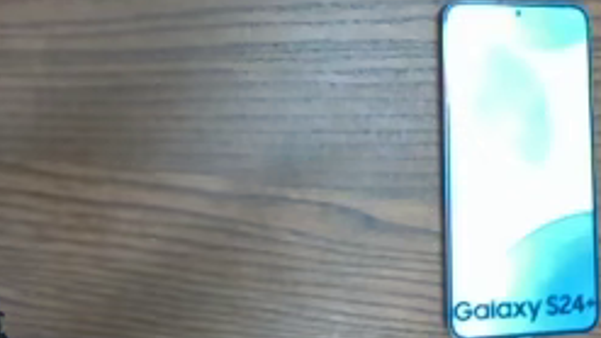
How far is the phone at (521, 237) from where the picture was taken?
37.1 cm
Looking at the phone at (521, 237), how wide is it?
7.2 cm
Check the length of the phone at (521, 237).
15.6 cm
